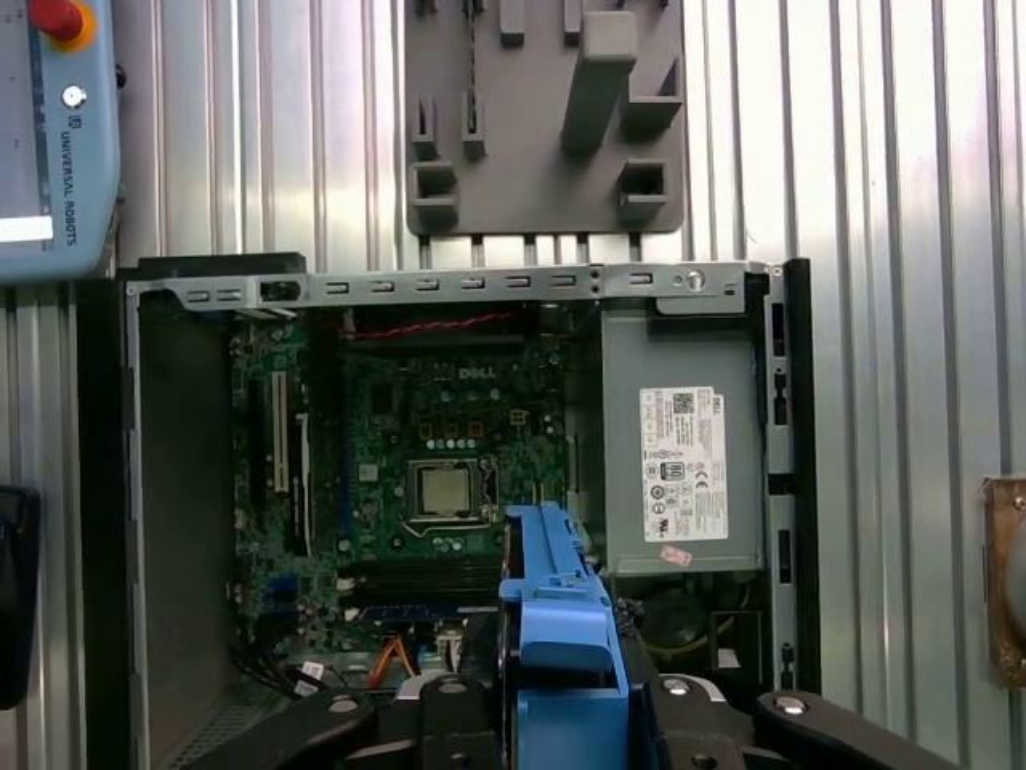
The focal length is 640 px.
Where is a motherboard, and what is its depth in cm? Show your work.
Position in the image: (387, 453)
Endpoints: (235, 487), (566, 483)
Apparent size = √((566 − 235)² + (487 − 483)²) = 331 px
Actual size ≈ 24.3 cm
Distance from the camera = focal length × actual size ÷ apparent size = 640 × 24.3 ÷ 331 = 47.0 cm
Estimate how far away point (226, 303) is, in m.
0.31
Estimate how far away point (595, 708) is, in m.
0.12
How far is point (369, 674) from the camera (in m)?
0.43
